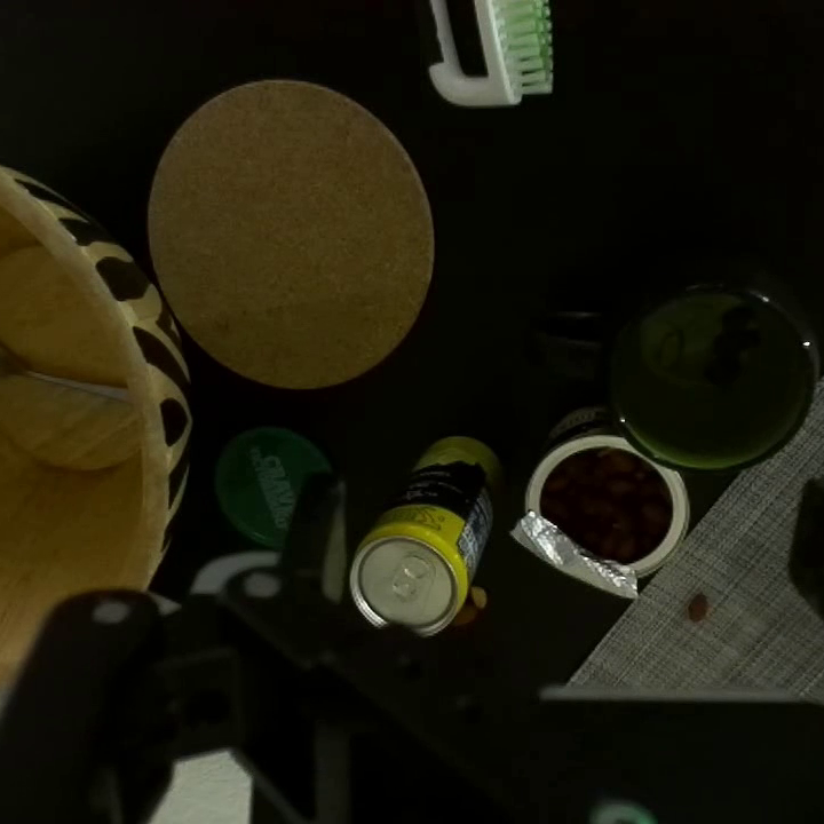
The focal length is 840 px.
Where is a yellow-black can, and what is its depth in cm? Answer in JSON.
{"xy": [419, 551], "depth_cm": 39.0}
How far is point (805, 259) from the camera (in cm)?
44.7
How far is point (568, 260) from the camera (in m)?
0.48
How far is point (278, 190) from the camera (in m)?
0.50
